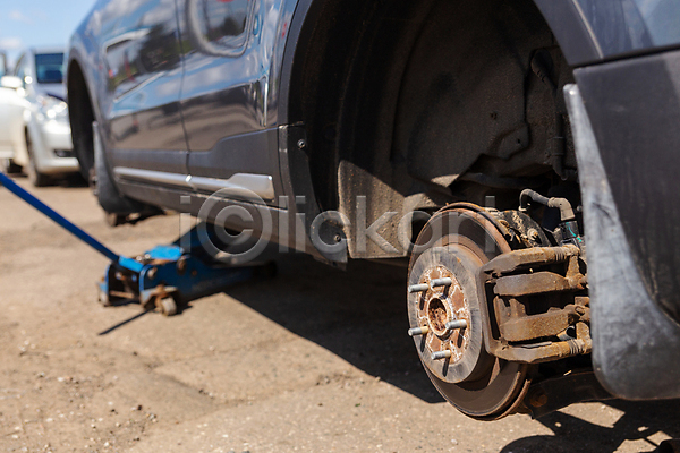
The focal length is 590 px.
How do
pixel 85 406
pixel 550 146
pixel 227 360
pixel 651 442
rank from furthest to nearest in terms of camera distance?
1. pixel 227 360
2. pixel 85 406
3. pixel 651 442
4. pixel 550 146

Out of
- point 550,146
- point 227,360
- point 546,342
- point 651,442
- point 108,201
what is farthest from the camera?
point 108,201

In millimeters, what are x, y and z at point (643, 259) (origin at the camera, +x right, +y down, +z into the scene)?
(462, 51, 896)

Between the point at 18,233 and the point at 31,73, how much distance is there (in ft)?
9.99

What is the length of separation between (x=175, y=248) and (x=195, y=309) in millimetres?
441

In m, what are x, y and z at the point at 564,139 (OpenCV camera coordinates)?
(0.49, -0.19, 1.27)

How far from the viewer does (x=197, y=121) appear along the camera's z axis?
206 centimetres

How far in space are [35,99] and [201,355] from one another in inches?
232

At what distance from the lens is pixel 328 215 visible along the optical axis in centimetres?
175

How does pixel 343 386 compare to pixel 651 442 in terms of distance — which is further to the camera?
pixel 343 386

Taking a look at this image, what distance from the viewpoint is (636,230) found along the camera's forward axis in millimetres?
896

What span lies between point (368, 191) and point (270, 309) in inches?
61.2

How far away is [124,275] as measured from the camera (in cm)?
340

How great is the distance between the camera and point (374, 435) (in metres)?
1.85

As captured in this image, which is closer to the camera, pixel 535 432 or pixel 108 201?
pixel 535 432

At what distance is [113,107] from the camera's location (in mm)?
2902

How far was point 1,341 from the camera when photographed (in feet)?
9.28

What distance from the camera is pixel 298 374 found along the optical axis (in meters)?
2.37

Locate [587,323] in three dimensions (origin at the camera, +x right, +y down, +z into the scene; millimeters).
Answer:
(477, 187, 1134)

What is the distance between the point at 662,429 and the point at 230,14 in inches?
71.9

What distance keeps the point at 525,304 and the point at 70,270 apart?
372 cm

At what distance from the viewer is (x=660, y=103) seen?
854 millimetres

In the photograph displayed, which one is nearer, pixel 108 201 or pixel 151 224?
pixel 108 201
